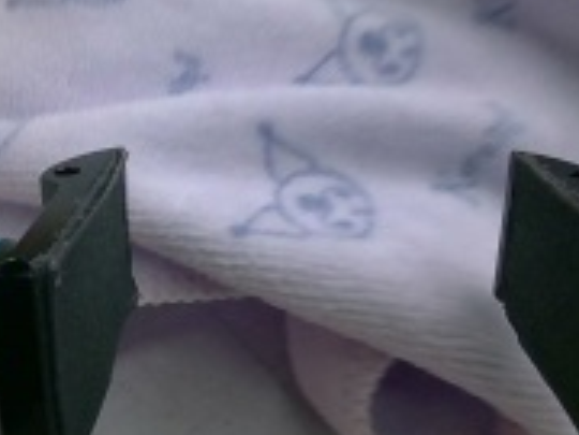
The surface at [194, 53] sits 14.4 cm from the camera.
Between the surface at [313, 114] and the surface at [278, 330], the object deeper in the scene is the surface at [278, 330].
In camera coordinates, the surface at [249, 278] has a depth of 10.6 cm.
